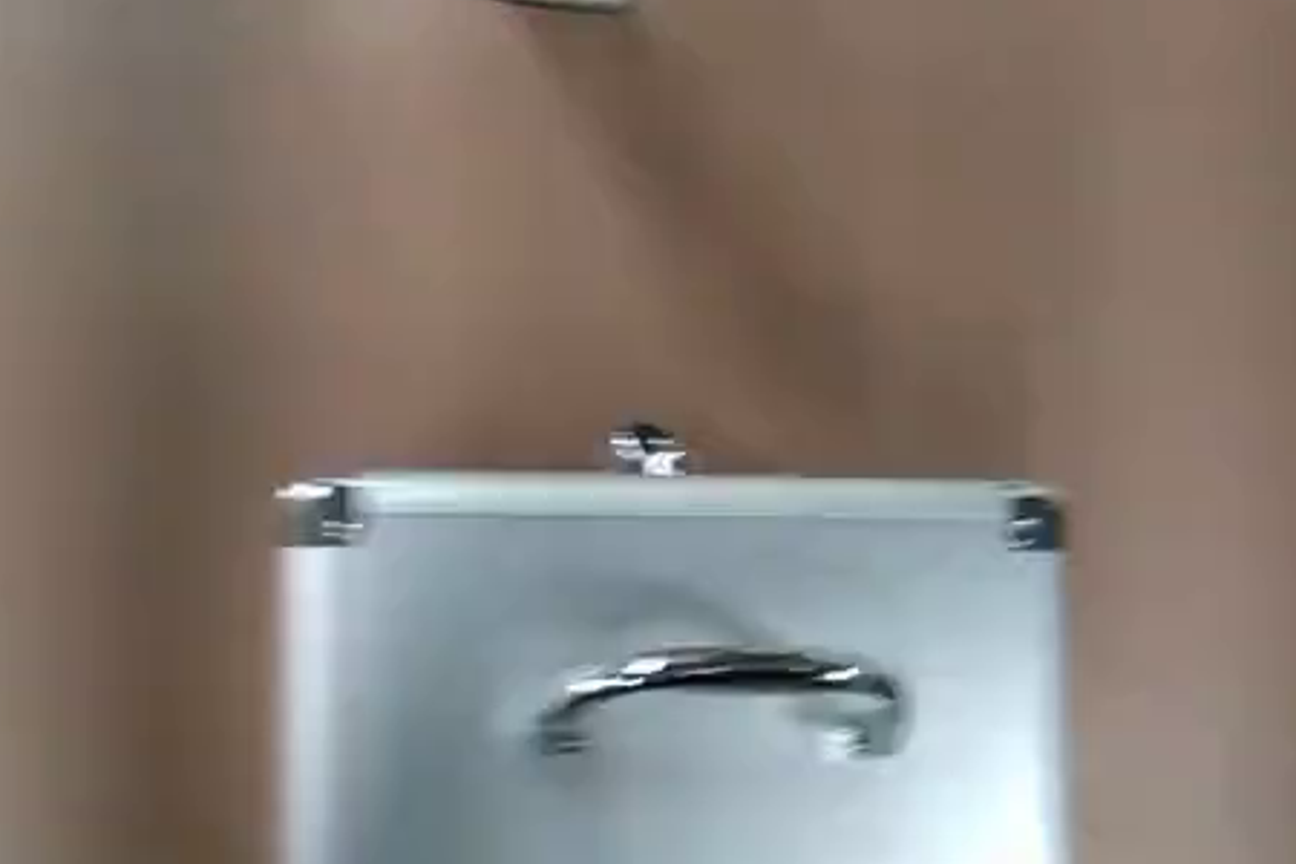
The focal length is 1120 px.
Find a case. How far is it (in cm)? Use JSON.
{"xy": [416, 724], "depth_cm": 32.3}
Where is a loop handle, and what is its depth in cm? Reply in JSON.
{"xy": [721, 669], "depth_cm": 32.8}
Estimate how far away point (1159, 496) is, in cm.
53.5
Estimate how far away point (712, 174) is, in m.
0.510
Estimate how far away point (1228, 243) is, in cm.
54.7
